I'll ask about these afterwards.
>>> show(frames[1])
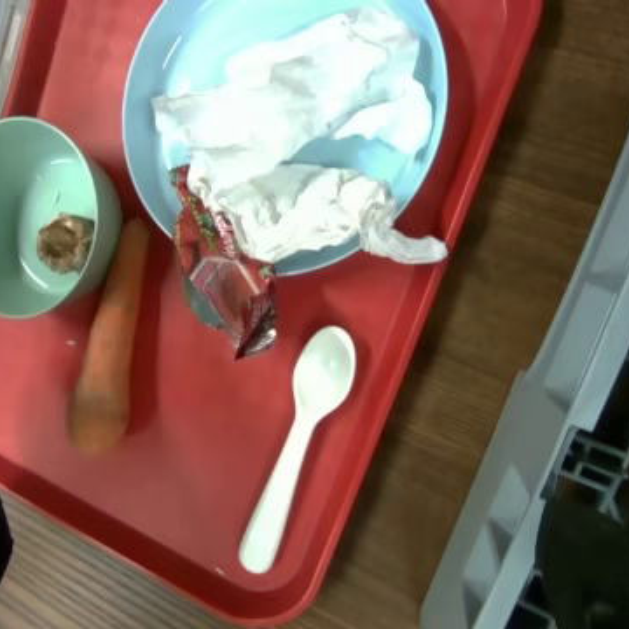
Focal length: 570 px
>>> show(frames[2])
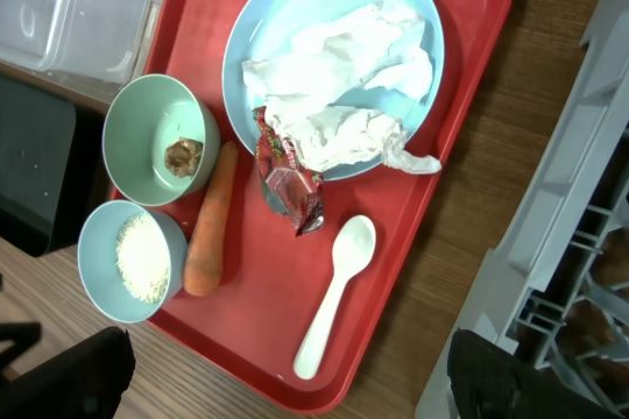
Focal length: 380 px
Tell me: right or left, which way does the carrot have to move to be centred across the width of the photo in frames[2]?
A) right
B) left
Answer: A) right
